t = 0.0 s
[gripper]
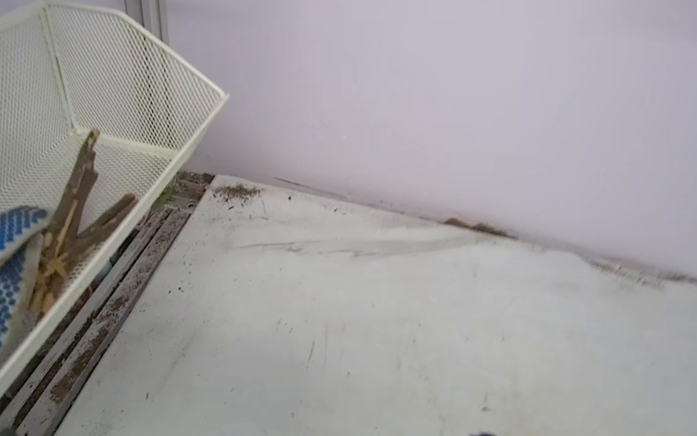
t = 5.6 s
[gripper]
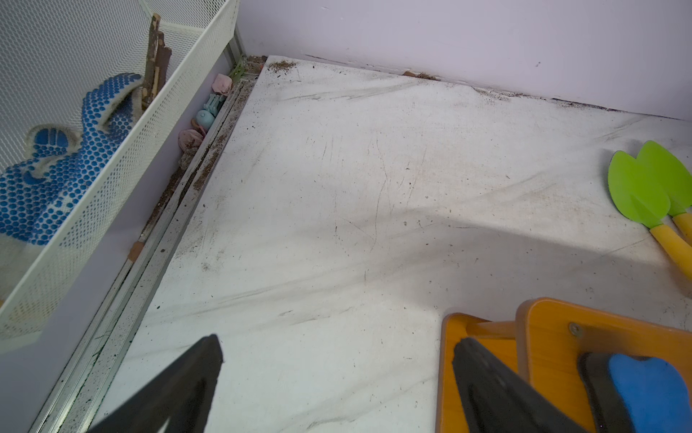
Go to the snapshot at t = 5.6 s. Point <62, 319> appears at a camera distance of 11.4 in.
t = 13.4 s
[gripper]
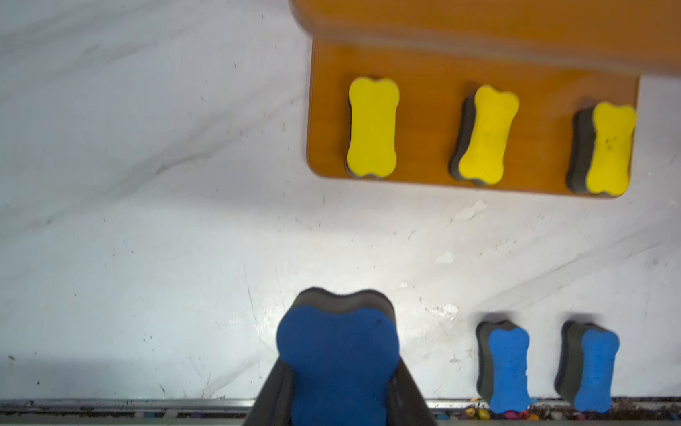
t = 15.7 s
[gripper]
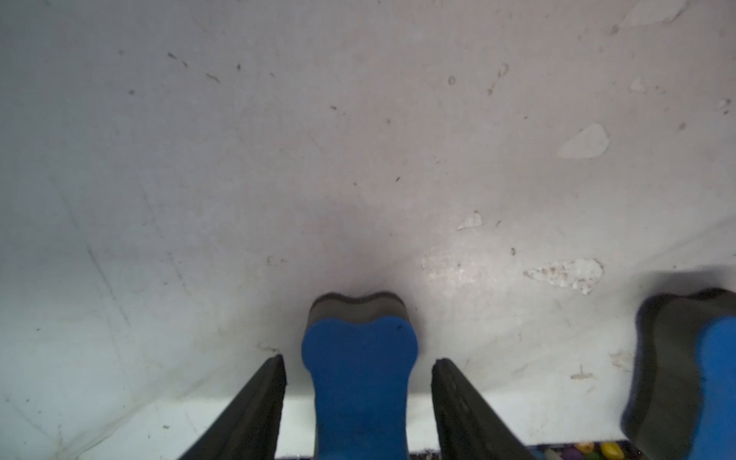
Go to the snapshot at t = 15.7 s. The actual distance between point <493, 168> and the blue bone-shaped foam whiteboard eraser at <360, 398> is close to 3.4 in.
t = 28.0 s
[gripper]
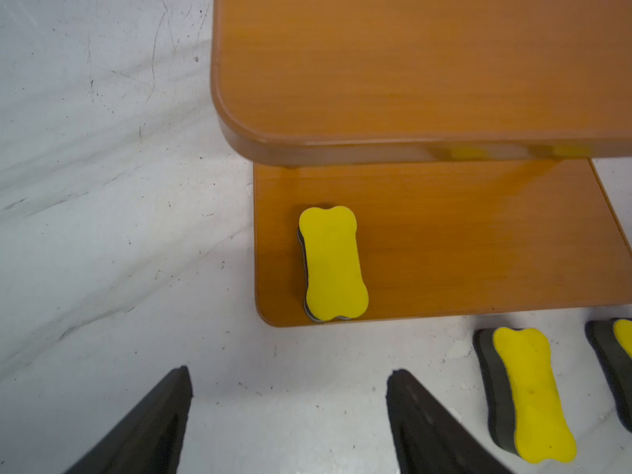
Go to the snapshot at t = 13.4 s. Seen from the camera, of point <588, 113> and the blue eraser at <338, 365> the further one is point <588, 113>.
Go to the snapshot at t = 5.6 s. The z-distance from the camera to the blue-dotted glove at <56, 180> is 8.0 in.
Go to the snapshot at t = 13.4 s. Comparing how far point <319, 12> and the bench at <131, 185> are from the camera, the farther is the bench at <131, 185>.
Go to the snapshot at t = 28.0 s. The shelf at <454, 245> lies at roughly 8.5 in from the camera.
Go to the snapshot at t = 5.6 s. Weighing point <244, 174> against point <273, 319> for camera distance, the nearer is point <273, 319>.
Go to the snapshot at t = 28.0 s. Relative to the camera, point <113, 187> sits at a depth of 7.9 in.
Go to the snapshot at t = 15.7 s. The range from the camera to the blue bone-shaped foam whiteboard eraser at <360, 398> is 3.4 in.
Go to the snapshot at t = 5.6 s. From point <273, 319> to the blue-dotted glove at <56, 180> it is 9.1 in.
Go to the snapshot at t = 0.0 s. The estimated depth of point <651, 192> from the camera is 18.8 in.
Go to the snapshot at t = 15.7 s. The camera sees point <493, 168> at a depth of 3.6 in.
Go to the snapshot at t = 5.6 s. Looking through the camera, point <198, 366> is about 3.2 in away.
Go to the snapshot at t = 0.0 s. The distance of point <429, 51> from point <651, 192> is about 9.1 in.
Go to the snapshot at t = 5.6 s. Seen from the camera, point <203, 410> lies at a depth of 3.3 in.
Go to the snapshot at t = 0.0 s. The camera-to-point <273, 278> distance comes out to 17.0 in.
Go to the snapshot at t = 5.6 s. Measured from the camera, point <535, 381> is 5.7 in away.
